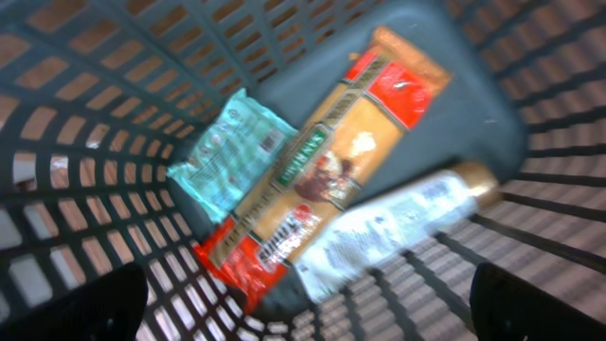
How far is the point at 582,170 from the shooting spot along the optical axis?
24.6 centimetres

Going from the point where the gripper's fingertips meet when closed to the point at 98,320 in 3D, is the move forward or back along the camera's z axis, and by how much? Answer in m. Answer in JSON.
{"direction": "back", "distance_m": 0.021}

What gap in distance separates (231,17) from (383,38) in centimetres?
17.5

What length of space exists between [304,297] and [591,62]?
326 millimetres

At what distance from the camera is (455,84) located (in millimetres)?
335

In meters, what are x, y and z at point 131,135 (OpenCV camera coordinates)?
(-0.152, -0.031, 0.268)

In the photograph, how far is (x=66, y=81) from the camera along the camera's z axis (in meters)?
0.183

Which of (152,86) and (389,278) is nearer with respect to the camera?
(152,86)

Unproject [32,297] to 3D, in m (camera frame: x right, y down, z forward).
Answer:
(-0.146, 0.068, 0.164)

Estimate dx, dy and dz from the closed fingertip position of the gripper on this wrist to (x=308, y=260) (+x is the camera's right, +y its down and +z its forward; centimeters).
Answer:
(0.5, 6.1, 23.5)

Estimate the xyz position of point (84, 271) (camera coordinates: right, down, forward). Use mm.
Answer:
(-142, 65, 197)

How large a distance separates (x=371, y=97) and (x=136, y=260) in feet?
0.848

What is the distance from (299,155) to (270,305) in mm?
169

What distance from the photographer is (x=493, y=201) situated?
29.5 cm

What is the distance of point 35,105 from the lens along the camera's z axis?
0.183m

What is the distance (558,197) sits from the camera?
0.245m

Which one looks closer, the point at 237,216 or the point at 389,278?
the point at 389,278

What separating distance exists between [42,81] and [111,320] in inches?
6.40

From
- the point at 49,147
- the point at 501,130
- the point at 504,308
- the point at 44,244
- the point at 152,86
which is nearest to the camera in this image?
the point at 504,308

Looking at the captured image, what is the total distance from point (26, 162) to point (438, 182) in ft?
1.073

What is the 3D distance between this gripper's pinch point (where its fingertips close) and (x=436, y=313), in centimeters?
16.6

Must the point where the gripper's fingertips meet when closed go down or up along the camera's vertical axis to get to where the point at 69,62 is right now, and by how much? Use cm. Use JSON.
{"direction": "up", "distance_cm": 9.6}

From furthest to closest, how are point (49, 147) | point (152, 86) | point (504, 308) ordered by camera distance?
point (152, 86), point (49, 147), point (504, 308)

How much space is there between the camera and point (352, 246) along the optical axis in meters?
0.315

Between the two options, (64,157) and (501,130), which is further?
(501,130)

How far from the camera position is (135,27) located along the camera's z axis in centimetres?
17.9

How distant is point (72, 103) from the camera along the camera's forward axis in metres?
0.200
